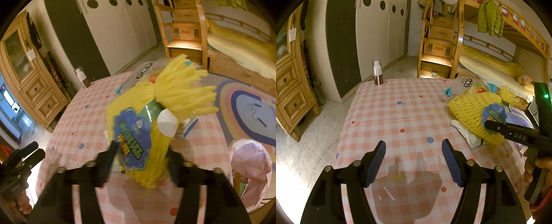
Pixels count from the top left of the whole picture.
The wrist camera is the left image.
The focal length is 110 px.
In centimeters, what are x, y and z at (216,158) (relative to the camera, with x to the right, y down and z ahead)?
(11.3, 6.1, 11.8)

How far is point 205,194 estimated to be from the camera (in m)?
0.090

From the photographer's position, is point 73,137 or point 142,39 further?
point 142,39

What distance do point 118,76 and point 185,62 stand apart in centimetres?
33.3

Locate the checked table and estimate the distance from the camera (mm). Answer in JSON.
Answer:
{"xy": [77, 120], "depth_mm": 259}

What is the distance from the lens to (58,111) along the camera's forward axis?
94.6 centimetres

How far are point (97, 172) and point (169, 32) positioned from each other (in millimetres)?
1641

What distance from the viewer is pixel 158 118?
78 mm

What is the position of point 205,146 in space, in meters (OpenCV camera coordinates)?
(0.100, 0.044, 0.134)

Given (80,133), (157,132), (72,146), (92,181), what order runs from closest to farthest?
(92,181) → (157,132) → (72,146) → (80,133)

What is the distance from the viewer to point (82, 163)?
0.555 feet

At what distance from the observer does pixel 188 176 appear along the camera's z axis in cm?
6.1

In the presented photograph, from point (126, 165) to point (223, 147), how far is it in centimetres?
15.6

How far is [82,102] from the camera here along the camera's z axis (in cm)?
31.6

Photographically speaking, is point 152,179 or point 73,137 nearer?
point 152,179

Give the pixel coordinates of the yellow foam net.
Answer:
(138, 124)

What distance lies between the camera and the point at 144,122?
87 millimetres

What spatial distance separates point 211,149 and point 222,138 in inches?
1.56

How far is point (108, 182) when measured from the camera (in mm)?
136
